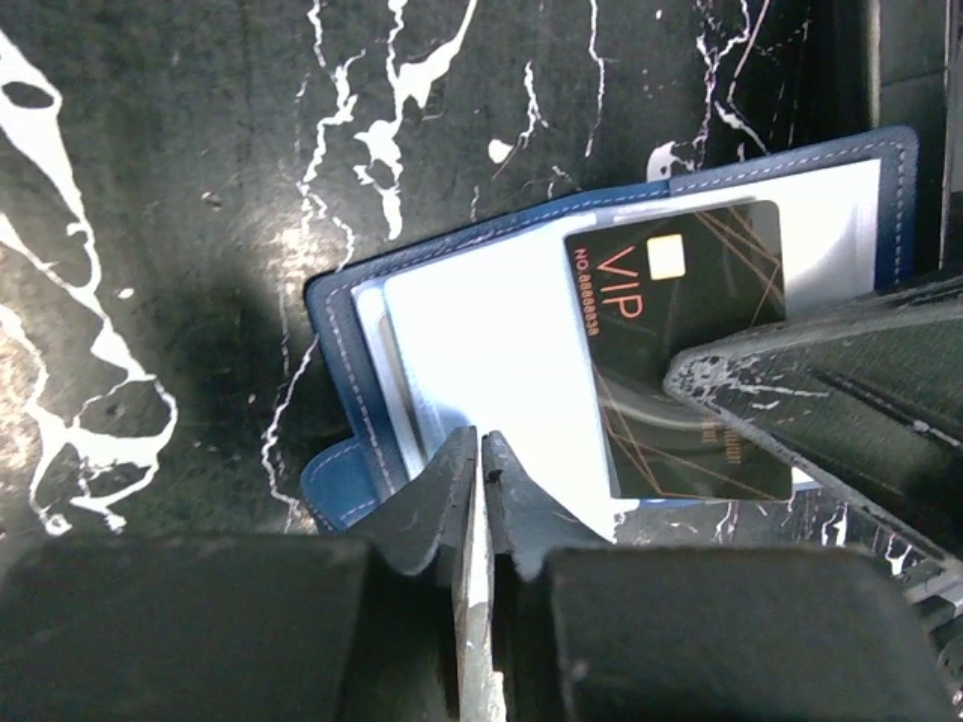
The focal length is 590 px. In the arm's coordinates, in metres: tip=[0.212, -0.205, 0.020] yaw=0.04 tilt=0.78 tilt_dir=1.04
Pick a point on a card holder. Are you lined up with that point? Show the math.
Card holder: at (358, 473)
Where the gripper would land if it went straight down: (452, 426)
Gap right in the picture ~ -0.027 m
Gap up in the picture ~ -0.007 m
Picture right, in the arm's axes = (cos(yaw), sin(yaw)) = (cos(0.04), sin(0.04)) = (0.999, 0.040)
Picture up, in the arm's axes = (-sin(yaw), cos(yaw)) = (-0.040, 0.999)
Move = gap right * picture right + gap up * picture up = -0.027 * (0.999, 0.040) + (-0.007) * (-0.040, 0.999) = (-0.027, -0.008) m
Goal = tip + move = (0.212, -0.205) + (-0.027, -0.008) = (0.185, -0.213) m
Length of the move = sqrt((-0.027)**2 + (-0.008)**2) = 0.028 m
Lined up (within 0.02 m)? 0.028 >= 0.02, so no
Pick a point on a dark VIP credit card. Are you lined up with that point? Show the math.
Dark VIP credit card: at (680, 282)
Where the gripper would land if it went straight down: (452, 426)
Gap right in the picture ~ 0.053 m
Gap up in the picture ~ 0.040 m
Picture right, in the arm's axes = (cos(yaw), sin(yaw)) = (cos(0.04), sin(0.04)) = (0.999, 0.040)
Picture up, in the arm's axes = (-sin(yaw), cos(yaw)) = (-0.040, 0.999)
Move = gap right * picture right + gap up * picture up = 0.053 * (0.999, 0.040) + 0.040 * (-0.040, 0.999) = (0.051, 0.042) m
Goal = tip + move = (0.212, -0.205) + (0.051, 0.042) = (0.263, -0.163) m
Length of the move = sqrt(0.051**2 + 0.042**2) = 0.066 m
Lined up (within 0.02 m)? 0.066 >= 0.02, so no
